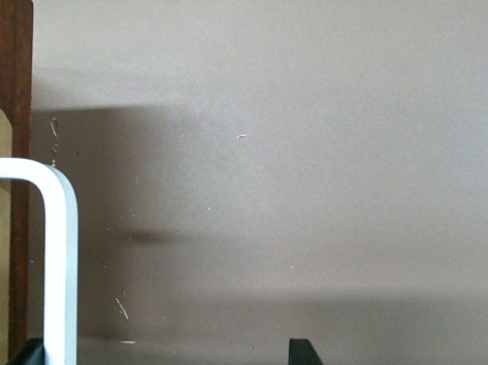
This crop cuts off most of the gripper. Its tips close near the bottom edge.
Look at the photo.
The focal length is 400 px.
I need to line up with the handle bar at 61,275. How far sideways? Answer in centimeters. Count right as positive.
-3.8
